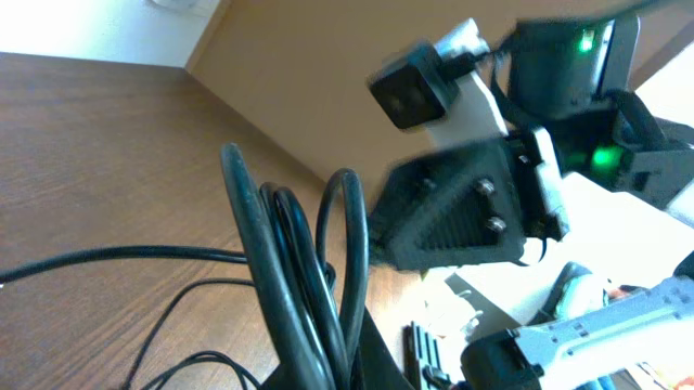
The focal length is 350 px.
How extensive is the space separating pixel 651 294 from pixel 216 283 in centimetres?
48.5

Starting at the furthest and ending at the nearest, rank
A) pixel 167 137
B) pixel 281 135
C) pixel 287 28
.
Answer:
1. pixel 281 135
2. pixel 287 28
3. pixel 167 137

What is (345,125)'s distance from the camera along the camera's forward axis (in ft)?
2.88

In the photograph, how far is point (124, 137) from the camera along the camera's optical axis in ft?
1.69

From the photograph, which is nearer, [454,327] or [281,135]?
[281,135]

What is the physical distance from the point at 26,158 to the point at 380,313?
51.9 centimetres

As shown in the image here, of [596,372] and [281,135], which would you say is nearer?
[596,372]

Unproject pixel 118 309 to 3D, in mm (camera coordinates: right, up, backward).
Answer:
(-207, -103, -315)

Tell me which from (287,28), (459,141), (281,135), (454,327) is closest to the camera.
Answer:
(459,141)

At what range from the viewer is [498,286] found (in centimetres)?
257.8

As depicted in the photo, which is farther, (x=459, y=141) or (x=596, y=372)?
(x=596, y=372)

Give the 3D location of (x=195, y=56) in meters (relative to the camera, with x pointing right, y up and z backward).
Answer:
(-0.386, 0.353, -0.889)

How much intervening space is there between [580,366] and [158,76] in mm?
878

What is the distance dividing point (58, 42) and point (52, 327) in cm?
49.4

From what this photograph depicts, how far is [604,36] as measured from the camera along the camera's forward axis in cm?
20.3

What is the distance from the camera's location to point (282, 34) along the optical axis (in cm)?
84.1

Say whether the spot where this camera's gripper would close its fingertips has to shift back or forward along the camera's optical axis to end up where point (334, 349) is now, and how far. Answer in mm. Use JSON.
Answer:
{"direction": "back", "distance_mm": 27}

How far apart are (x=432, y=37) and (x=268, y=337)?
2.314ft

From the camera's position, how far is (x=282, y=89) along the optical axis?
2.881ft

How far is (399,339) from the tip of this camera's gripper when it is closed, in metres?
0.53

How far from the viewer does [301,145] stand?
91.3 cm

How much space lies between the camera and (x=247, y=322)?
40.2cm

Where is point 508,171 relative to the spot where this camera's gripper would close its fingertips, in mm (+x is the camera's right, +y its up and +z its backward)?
(82, 46, -82)

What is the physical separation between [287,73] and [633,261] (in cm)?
241.1

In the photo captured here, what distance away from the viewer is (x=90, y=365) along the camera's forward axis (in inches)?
10.57

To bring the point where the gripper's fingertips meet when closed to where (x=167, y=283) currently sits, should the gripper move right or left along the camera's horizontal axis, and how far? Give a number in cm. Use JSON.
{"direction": "left", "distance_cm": 19.0}

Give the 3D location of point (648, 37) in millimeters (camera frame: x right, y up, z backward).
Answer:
(610, 321, -706)
